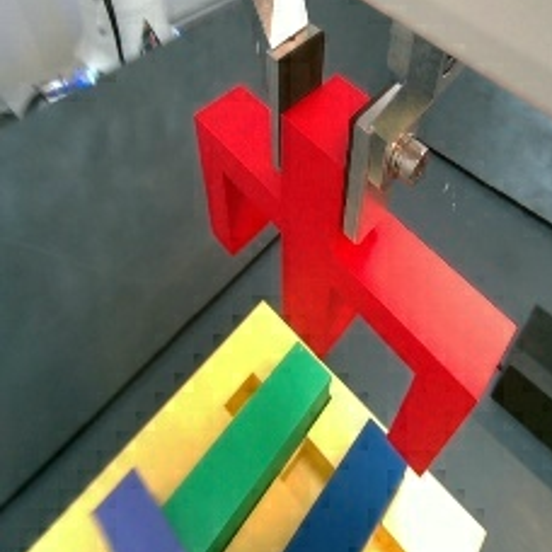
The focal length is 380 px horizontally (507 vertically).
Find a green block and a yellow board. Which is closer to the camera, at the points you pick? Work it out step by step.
Green block: pixel (209, 507), depth ≈ 24.7 cm
Yellow board: pixel (175, 441), depth ≈ 29.6 cm
Compare the depths: 24.7 < 29.6
Closer to the camera: green block
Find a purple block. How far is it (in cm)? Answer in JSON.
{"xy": [134, 524], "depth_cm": 22.8}
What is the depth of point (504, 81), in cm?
6.4
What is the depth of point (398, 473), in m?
0.262
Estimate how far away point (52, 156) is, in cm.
34.2
